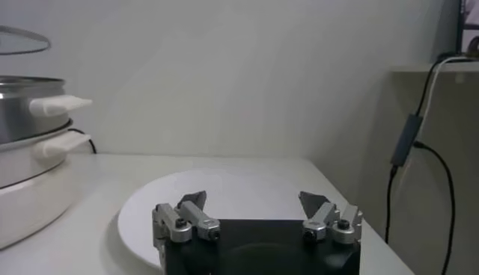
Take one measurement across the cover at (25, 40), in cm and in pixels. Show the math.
Real size ~ 5.7 cm
Edge pixels: (25, 30), (25, 53)
Size in pixels = 53 - 30 = 23 px
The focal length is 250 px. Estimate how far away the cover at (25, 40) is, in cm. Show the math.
Depth = focal length * real size / size in pixels = 250 * 5.7 / 23 = 62.0 cm
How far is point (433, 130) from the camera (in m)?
0.68
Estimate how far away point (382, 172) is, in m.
0.78
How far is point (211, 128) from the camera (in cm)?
70.3
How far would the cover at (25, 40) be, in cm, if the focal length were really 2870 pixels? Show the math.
Depth = focal length * real size / size in pixels = 2870 * 5.7 / 23 = 711.3 cm
